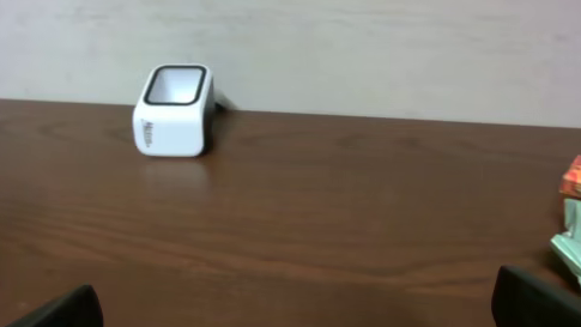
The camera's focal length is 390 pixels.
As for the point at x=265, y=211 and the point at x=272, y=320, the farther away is the point at x=265, y=211.
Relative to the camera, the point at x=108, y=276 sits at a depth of 13in.
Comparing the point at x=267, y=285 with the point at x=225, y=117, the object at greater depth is the point at x=225, y=117.
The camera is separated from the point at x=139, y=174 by 18in.
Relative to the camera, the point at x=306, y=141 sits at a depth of 22in.
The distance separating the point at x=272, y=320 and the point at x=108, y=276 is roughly 6in.
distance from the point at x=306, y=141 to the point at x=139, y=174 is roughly 9in
